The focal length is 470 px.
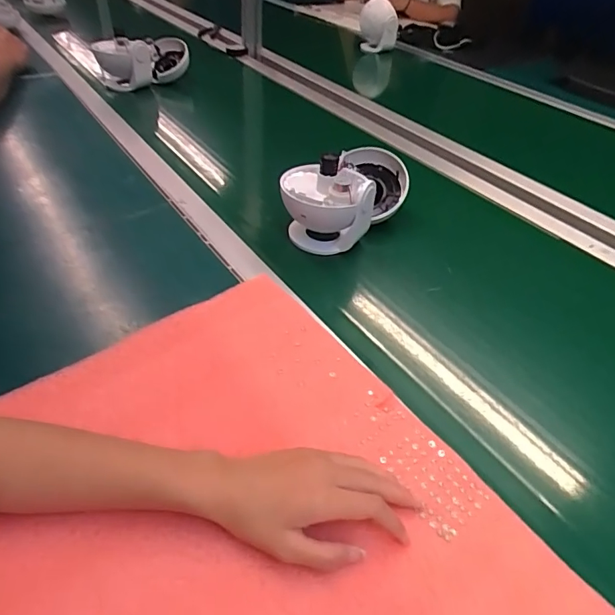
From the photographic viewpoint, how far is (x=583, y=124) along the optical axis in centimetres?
113.9

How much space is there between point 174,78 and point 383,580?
1105mm

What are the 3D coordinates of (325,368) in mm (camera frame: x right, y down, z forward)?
(17, 60, 461)

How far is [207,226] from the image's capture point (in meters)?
0.647

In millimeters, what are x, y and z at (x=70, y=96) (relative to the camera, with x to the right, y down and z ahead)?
(-486, -432, 966)

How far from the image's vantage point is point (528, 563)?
13.29 inches

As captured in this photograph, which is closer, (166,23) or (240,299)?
(240,299)

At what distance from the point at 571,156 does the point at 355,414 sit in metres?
1.110

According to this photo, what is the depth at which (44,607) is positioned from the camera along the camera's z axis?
0.299 metres

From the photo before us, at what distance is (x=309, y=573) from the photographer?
323 mm

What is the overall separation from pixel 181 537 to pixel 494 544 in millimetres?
227

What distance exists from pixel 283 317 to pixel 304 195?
0.174 metres

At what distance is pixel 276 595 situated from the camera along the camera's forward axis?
12.33 inches

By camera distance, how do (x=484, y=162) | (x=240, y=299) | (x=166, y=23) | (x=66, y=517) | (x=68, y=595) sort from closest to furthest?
(x=68, y=595), (x=66, y=517), (x=240, y=299), (x=484, y=162), (x=166, y=23)

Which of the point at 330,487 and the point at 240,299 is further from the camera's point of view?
the point at 240,299

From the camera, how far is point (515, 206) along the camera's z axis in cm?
75.5

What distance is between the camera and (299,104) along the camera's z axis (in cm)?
105.2

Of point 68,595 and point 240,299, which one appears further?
point 240,299

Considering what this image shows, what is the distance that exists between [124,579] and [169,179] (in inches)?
22.60

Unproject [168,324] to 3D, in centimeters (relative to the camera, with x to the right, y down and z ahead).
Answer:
(-14.5, 1.8, 49.3)

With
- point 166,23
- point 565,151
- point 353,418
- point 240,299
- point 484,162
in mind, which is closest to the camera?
point 353,418

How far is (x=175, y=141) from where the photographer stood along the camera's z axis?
3.673ft

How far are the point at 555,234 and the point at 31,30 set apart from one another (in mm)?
1481
